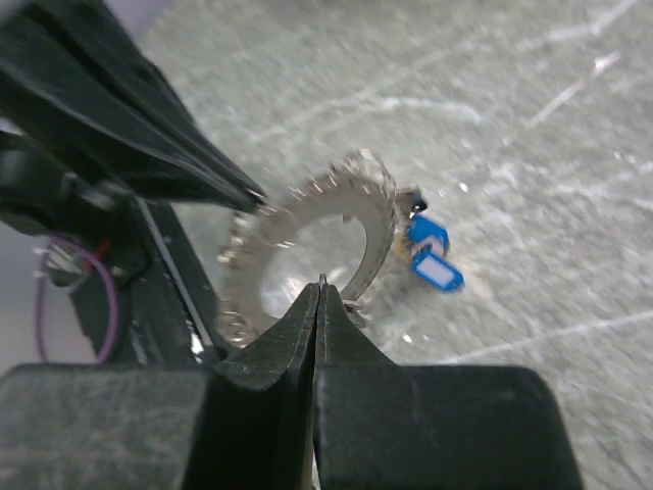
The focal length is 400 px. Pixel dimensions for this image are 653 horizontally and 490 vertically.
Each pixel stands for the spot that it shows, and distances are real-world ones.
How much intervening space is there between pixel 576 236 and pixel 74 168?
1.141 feet

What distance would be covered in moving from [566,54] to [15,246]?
27.33 inches

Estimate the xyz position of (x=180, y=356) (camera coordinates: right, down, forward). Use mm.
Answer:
(-156, 115, 404)

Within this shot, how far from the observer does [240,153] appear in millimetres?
459

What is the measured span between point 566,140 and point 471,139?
78 mm

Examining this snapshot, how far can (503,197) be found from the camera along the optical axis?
1.128 ft

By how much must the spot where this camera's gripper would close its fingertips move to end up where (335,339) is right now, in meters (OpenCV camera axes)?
(0.006, 0.004, -0.057)

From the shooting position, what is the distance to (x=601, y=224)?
31.2cm

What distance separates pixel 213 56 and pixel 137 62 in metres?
0.383

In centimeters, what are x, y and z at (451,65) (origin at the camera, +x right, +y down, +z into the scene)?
(11.8, -17.7, 39.9)

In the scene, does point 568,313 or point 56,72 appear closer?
point 56,72

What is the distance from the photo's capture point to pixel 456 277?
31.8 centimetres

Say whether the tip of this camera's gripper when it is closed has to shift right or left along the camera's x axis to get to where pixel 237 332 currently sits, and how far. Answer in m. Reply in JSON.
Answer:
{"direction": "left", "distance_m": 0.047}

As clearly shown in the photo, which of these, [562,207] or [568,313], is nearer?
[568,313]

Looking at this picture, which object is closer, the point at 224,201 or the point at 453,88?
the point at 224,201

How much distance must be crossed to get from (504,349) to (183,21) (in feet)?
1.942

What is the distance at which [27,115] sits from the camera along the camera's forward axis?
0.173 m

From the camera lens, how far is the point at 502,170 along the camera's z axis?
1.150 feet

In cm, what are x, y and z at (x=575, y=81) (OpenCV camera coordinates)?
(21.5, -14.3, 35.2)

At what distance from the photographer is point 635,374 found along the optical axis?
0.277m

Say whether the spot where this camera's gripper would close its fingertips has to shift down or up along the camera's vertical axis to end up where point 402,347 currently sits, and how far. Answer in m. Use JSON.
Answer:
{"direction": "down", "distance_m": 0.069}

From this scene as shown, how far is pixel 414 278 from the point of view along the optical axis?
1.145 feet

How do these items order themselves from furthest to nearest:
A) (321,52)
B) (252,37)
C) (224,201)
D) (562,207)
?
(252,37) → (321,52) → (562,207) → (224,201)

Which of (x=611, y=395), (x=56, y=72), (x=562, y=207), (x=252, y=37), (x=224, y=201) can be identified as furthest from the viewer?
(x=252, y=37)

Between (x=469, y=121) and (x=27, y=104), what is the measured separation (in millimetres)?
335

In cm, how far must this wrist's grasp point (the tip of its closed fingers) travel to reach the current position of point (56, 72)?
14.3

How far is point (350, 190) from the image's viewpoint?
0.227 meters
